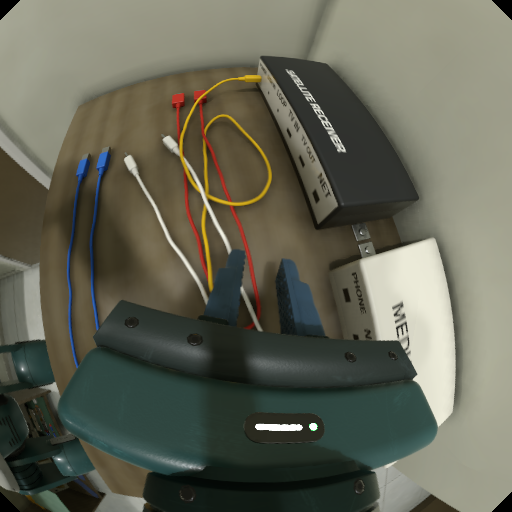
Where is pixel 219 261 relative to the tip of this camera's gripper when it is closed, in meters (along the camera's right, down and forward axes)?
(-0.041, -0.002, 0.060)

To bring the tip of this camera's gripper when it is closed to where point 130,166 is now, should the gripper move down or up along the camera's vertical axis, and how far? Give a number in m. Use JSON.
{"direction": "up", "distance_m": 0.119}

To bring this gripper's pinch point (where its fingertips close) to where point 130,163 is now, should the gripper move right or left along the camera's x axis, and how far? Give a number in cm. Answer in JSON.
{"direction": "left", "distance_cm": 16.2}

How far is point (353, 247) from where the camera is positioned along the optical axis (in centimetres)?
23.6

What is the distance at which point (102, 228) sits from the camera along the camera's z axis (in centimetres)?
20.2

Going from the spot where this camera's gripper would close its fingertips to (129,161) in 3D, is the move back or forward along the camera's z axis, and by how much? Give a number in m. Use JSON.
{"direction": "forward", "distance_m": 0.061}

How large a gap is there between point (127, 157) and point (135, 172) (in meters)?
0.03

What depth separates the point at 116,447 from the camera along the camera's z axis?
23mm

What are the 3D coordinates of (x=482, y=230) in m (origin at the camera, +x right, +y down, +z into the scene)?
(0.233, -0.026, 0.123)

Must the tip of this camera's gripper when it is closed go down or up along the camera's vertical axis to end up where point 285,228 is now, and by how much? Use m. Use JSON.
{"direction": "up", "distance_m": 0.038}

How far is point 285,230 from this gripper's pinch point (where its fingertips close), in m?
0.09

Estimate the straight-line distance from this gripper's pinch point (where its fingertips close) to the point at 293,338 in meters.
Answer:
0.09

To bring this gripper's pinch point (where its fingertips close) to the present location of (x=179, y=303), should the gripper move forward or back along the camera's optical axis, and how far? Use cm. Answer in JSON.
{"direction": "forward", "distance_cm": 4.4}

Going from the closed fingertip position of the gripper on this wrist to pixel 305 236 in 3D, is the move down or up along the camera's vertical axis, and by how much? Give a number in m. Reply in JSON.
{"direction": "up", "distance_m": 0.029}

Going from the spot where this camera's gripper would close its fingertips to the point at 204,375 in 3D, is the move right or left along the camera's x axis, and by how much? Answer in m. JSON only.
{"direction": "left", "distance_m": 0.017}

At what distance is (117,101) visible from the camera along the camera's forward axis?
0.835 ft

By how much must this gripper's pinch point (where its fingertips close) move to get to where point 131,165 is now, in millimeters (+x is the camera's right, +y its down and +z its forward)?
(-159, -120, 60)

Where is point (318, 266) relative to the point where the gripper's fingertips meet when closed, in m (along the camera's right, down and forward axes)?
(0.065, 0.004, 0.072)
